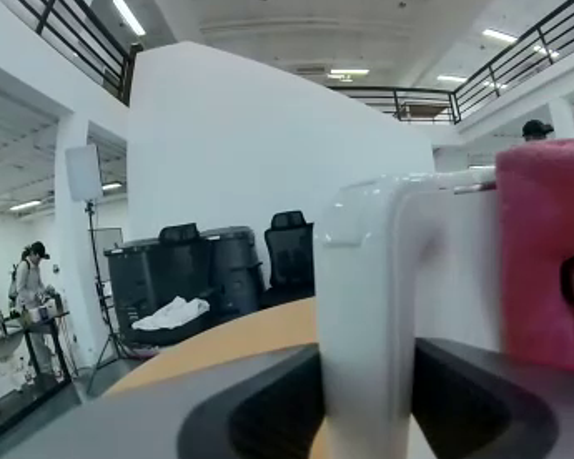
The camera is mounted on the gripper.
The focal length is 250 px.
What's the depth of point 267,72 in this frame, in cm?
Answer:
It's about 310.8 centimetres away.
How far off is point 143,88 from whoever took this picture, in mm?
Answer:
It's roughly 3147 millimetres from the lens.
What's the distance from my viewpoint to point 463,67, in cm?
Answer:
Somewhere near 594.1 centimetres.
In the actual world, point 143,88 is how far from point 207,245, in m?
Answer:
About 2.551 metres apart.
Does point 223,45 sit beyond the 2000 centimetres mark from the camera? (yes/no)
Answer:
No
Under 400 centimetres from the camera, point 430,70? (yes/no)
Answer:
No
